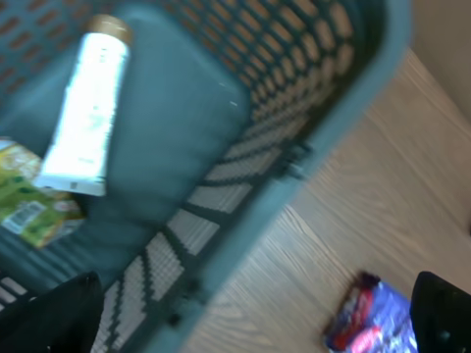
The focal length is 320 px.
Determine if the white bottle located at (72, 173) sits right or left of the basket located at (257, 75) in the picture.
=> left
I need the image direction: is the basket located at (257, 75) up or down from the white bottle in this shot?
=> up
